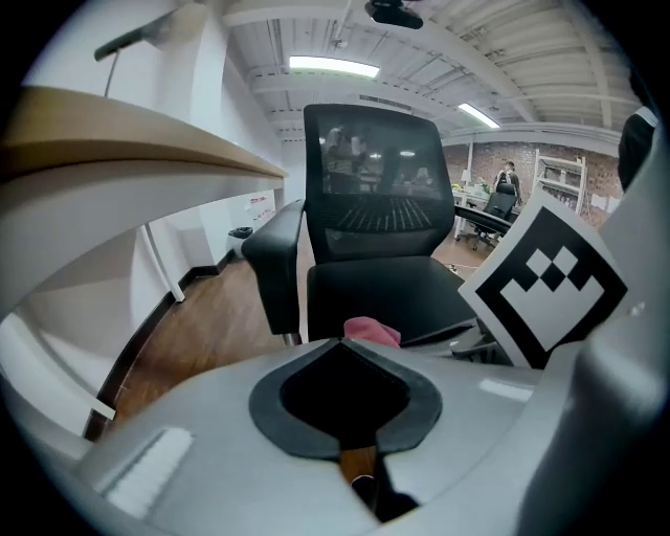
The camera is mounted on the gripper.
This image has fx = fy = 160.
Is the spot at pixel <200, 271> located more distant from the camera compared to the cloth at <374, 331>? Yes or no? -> yes
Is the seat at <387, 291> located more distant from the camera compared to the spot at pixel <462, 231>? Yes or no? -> no
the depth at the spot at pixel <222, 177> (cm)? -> approx. 18.8 centimeters
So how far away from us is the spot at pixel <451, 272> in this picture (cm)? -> approx. 47.4 centimeters
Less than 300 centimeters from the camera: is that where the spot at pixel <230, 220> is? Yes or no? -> yes
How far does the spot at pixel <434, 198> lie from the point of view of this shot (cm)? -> approx. 44.9 centimeters
